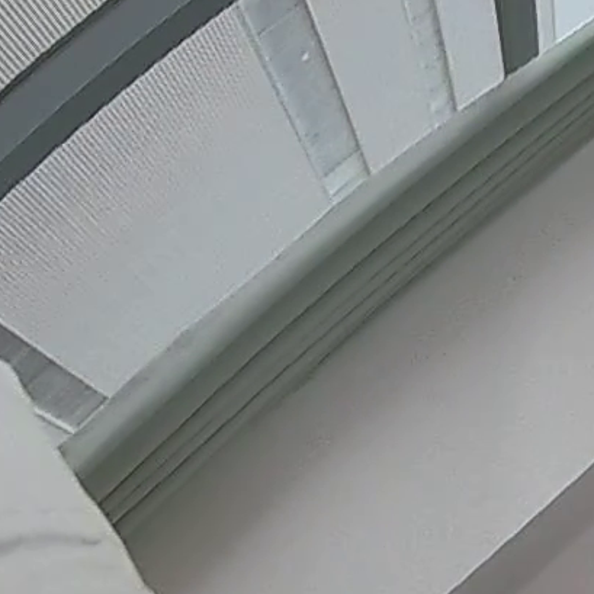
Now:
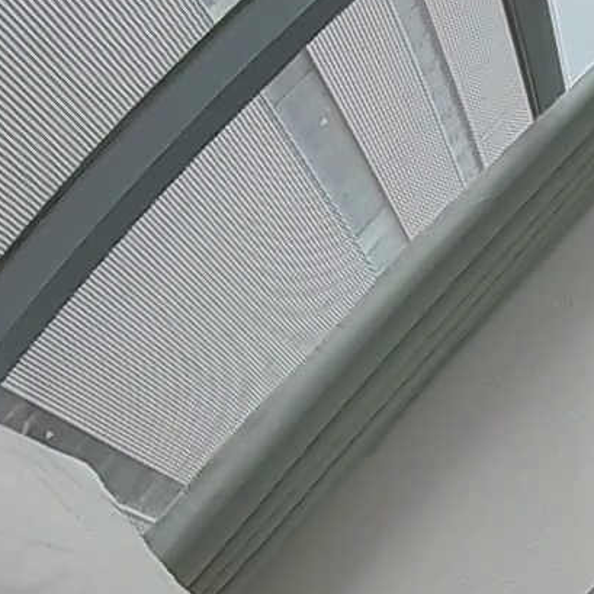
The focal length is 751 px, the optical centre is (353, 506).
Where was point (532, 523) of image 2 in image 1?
[449, 476]
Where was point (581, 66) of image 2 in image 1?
[561, 31]
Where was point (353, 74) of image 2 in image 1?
[339, 8]
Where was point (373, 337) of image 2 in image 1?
[314, 272]
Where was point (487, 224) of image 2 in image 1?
[443, 174]
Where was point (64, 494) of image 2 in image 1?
out of view
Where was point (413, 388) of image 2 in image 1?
[349, 328]
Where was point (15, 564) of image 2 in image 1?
out of view
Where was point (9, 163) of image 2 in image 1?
out of view
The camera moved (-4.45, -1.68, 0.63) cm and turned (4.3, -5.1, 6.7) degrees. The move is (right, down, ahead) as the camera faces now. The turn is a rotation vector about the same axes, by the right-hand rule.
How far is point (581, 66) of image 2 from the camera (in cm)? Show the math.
In image 1: (561, 31)
Lens distortion: too large to triangulate
Estimated depth ≈ 198.3 cm
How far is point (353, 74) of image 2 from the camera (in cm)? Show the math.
In image 1: (339, 8)
Lens distortion: too large to triangulate
Estimated depth ≈ 149.3 cm
